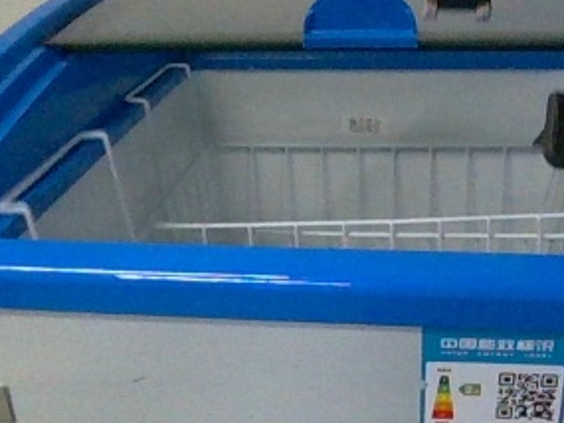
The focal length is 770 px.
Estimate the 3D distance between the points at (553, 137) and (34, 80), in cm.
40.0
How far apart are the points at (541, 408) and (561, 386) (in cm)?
1.5
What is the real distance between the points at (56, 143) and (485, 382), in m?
0.364
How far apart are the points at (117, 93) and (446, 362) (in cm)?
44.2
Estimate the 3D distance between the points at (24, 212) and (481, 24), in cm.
32.7
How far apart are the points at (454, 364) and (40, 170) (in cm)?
31.7
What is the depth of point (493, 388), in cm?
36.4
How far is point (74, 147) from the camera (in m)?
0.572
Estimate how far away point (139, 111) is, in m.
0.686
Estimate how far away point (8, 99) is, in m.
0.529
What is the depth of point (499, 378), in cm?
36.3
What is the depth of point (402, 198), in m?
0.909
